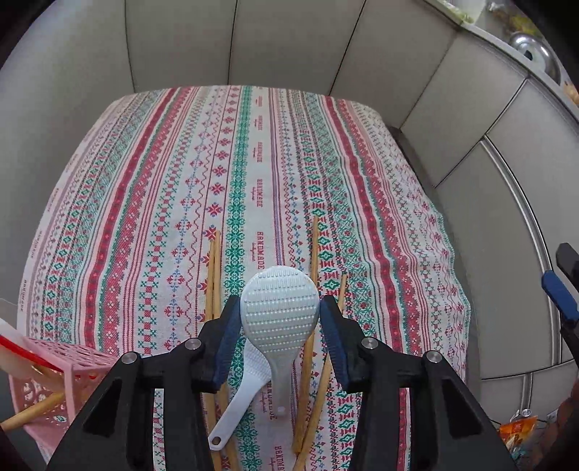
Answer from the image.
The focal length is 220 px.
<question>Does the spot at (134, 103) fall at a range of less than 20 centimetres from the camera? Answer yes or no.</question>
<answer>no</answer>
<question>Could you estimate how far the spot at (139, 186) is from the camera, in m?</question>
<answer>It's 0.22 metres away.</answer>
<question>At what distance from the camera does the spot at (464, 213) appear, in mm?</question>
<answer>About 586 millimetres from the camera.</answer>
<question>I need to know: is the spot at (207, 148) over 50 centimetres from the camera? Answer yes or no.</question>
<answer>no</answer>
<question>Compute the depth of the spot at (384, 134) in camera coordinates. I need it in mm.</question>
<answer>Its depth is about 365 millimetres.</answer>
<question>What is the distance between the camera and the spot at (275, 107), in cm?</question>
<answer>It's 34 centimetres away.</answer>
